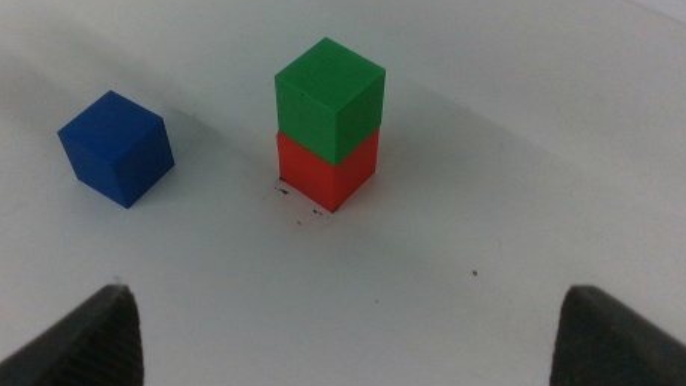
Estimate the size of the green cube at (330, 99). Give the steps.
Real span ≈ 7.4 cm
Edge pixels: (283, 69), (376, 128)
Span in the image = √((376 - 283)² + (128 - 69)²) = 110 px
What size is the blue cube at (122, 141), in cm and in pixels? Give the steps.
Real span ≈ 7.3 cm
Edge pixels: (81, 181), (154, 113)
Span in the image = √((154 - 81)² + (181 - 113)²) = 100 px
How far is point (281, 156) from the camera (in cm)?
47.2
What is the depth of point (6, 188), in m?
0.483
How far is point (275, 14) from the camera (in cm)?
62.0
